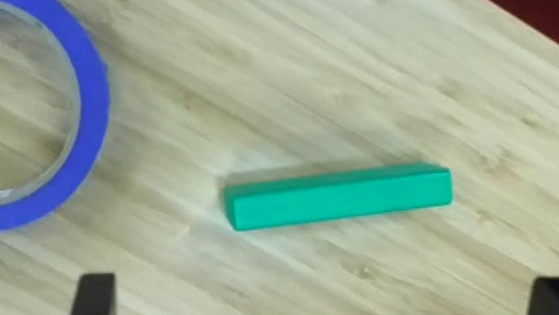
Prompt: Tell me the distance from the camera to the green block at x=339, y=198.
Response: Roughly 12.2 in from the viewpoint.

Prompt: The blue masking tape at x=93, y=94 is it farther from camera than the spot at pixel x=472, y=225?
Response: No.

Prompt: What depth would a depth sensor at the camera report for the spot at pixel x=529, y=145?
Response: Approximately 14.0 in.

Prompt: How far back from the lens is the spot at pixel x=159, y=229?
Response: It's roughly 12.9 in from the lens.

Prompt: How far back from the lens is the spot at pixel x=213, y=295?
Response: Somewhere near 13.3 in.

Prompt: From this vantage point, how far off is the spot at pixel x=23, y=11?
Response: The camera is 11.0 in from the spot at pixel x=23, y=11.

Prompt: Give the depth of the spot at pixel x=326, y=234 relative to the camera.
Response: Roughly 13.5 in.

Prompt: Along the viewing direction, how far away is the spot at pixel x=254, y=61?
Response: Depth: 12.8 in.

